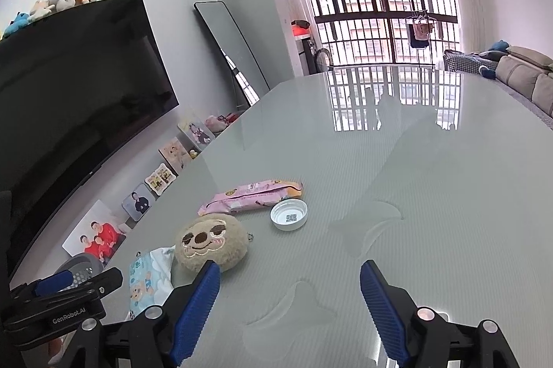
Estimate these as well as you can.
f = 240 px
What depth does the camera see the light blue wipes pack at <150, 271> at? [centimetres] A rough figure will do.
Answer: Around 19 cm.
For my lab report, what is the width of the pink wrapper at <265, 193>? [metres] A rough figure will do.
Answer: 0.03 m or so.
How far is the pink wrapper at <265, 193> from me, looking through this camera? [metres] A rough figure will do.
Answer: Roughly 0.28 m.
